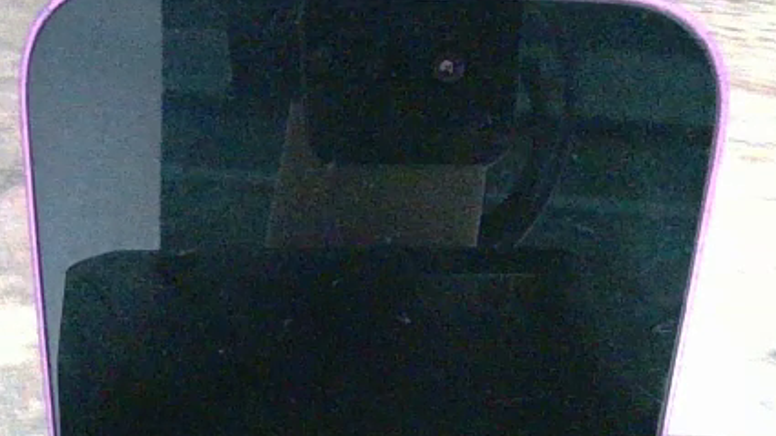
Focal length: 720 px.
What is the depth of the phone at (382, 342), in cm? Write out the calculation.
True size: about 6.9 cm
Edge pixels: (43, 338), (676, 347)
Apparent size = sqrt((676 - 43)^2 + (347 - 338)^2) = 633 px
Depth = focal length * true size / apparent size = 720 * 6.9 / 633 = 7.8 cm
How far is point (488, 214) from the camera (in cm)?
7.6
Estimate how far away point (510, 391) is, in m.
0.080
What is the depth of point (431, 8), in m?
0.070
